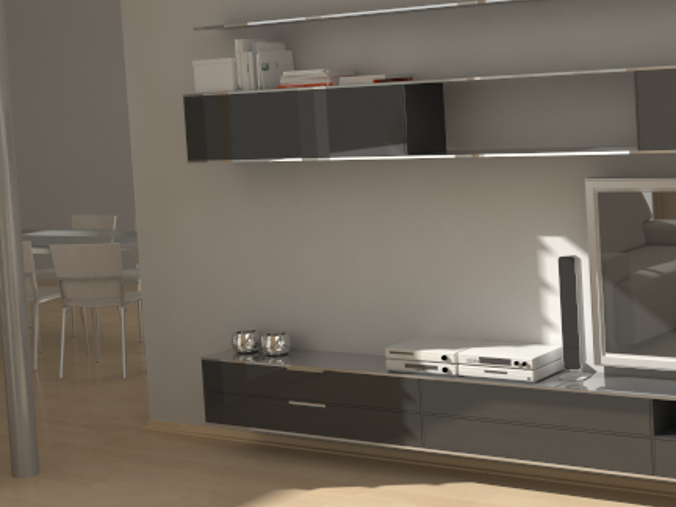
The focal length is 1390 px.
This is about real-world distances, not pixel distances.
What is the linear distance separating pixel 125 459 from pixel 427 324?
5.23 ft

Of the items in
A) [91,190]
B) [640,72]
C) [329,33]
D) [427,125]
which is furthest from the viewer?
[91,190]

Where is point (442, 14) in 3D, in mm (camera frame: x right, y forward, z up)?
(435, 5738, 997)

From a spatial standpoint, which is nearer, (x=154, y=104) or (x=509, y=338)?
(x=509, y=338)

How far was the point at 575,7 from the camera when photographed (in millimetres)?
5374

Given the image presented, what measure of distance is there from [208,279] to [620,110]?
2.31 m

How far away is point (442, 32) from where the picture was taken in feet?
18.9

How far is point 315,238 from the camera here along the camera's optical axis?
248 inches

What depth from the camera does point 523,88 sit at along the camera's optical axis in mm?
5558

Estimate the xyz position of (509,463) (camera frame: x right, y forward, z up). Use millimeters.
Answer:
(717, 5840, -876)

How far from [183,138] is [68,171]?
6.28 m

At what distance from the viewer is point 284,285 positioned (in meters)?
6.44

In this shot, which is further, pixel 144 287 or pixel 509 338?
pixel 144 287

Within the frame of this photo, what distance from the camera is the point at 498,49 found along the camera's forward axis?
18.4ft

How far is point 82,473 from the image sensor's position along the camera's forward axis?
6.33 m

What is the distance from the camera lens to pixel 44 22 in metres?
12.7

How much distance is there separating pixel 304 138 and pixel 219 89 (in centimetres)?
52

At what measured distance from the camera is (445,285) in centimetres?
591

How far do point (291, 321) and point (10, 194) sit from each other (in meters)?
1.39

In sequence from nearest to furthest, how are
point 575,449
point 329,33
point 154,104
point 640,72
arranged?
point 640,72 < point 575,449 < point 329,33 < point 154,104

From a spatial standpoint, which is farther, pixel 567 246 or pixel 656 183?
pixel 567 246

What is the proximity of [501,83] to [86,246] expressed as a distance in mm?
3492

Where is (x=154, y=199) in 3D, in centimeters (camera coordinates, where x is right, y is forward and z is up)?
(-90, 687, 27)
